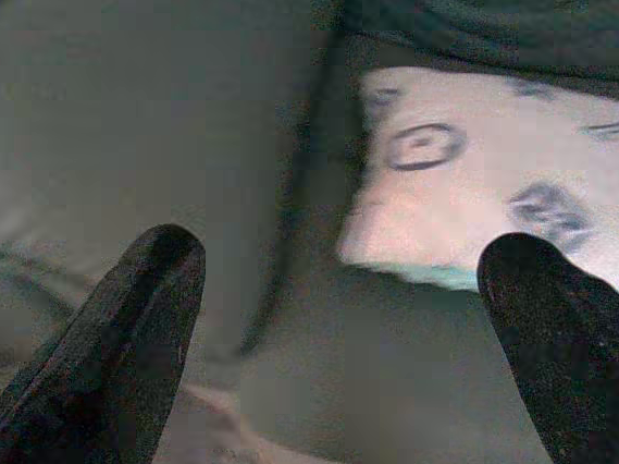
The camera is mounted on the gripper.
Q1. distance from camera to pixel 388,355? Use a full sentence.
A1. In this image, the depth of pixel 388,355 is roughly 32.4 centimeters.

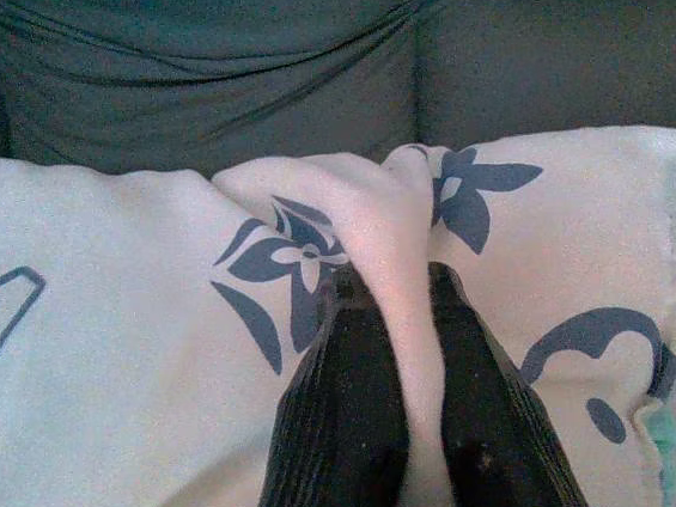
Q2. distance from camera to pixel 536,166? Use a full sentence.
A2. In this image, the depth of pixel 536,166 is roughly 12.9 centimeters.

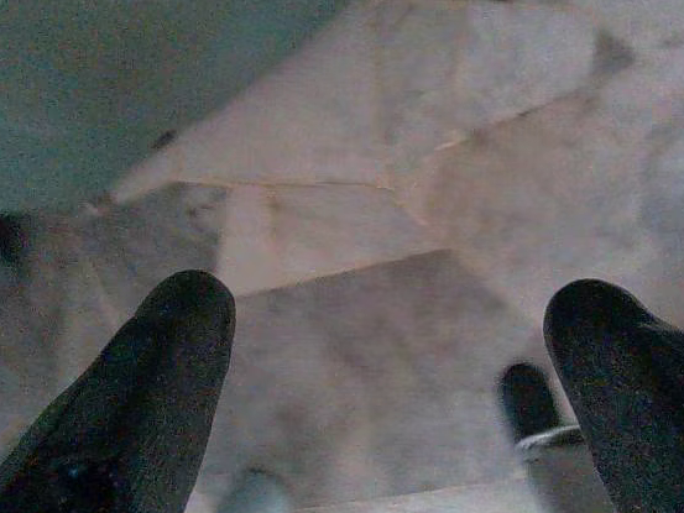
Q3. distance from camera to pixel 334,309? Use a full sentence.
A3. In this image, the depth of pixel 334,309 is roughly 66.5 centimeters.

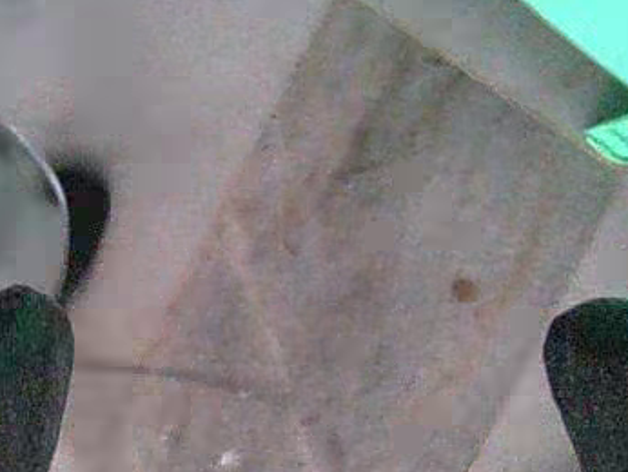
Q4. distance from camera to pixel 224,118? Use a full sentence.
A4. In this image, the depth of pixel 224,118 is roughly 60.0 centimeters.

